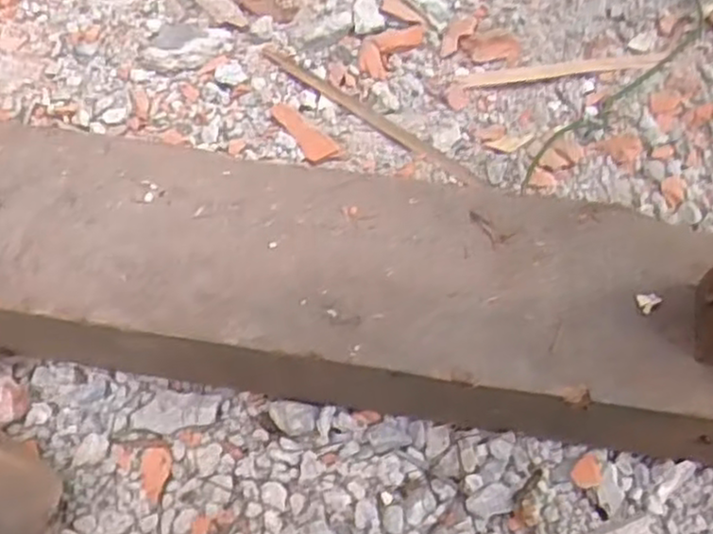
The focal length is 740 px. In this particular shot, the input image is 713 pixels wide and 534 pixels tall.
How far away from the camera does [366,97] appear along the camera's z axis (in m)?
0.589

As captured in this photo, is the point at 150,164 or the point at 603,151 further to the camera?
the point at 603,151

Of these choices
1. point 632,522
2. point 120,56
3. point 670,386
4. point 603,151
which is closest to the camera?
point 670,386

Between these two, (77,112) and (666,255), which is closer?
(666,255)

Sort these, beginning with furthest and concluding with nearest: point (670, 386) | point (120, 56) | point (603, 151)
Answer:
1. point (120, 56)
2. point (603, 151)
3. point (670, 386)

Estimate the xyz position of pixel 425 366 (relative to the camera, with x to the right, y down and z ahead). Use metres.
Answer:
(0.037, 0.053, 0.393)

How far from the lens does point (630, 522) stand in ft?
1.421

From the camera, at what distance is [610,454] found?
0.443m

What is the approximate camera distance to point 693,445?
1.349 feet

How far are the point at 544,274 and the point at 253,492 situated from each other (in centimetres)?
21.6

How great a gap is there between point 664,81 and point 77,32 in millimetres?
487

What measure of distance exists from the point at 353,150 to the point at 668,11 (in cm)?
29.8

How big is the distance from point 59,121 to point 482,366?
390mm

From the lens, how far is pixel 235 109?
1.920 ft

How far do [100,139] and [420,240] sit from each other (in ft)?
0.691

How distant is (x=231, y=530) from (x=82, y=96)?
359 mm

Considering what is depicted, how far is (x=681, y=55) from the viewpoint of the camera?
0.608m

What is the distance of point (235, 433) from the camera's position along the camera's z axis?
1.539 ft

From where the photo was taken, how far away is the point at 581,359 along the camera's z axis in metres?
0.397

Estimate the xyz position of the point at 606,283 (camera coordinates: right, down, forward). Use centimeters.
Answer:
(14.1, 0.9, 41.0)

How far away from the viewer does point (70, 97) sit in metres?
0.596

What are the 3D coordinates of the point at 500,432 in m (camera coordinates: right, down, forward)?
(0.088, 0.101, 0.447)

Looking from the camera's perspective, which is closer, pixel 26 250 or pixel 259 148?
pixel 26 250
